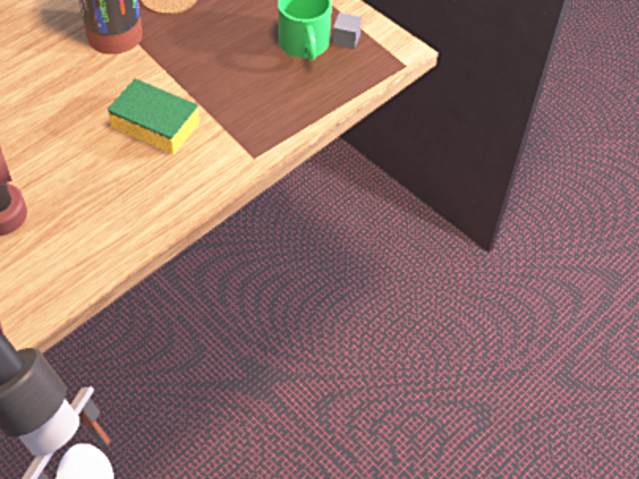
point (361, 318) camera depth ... 2.27 m
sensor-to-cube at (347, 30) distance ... 1.47 m
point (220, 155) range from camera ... 1.37 m
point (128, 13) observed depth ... 1.43 m
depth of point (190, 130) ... 1.38 m
